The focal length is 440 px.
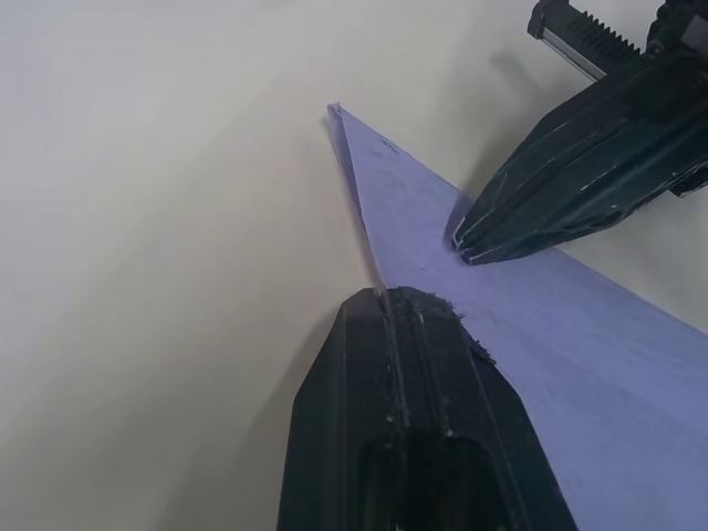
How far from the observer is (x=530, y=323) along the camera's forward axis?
4.33 inches

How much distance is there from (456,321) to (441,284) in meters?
0.032

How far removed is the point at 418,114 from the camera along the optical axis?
14.7 cm

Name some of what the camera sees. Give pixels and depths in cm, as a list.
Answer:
- nose (386, 293): 8.4 cm

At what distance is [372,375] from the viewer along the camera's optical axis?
62 millimetres

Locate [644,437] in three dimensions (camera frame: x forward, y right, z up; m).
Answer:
(0.102, 0.069, -0.041)

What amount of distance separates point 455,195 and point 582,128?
3.5cm

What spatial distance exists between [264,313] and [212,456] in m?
0.033

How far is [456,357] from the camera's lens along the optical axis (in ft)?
0.215

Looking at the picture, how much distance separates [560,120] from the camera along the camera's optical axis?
112 millimetres

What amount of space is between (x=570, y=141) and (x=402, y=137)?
50 millimetres

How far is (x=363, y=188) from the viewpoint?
0.379 feet

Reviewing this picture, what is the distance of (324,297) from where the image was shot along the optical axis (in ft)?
0.358

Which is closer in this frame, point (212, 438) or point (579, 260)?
point (212, 438)

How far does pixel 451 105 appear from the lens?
155mm

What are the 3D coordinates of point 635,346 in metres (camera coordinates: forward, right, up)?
(0.116, 0.076, -0.022)
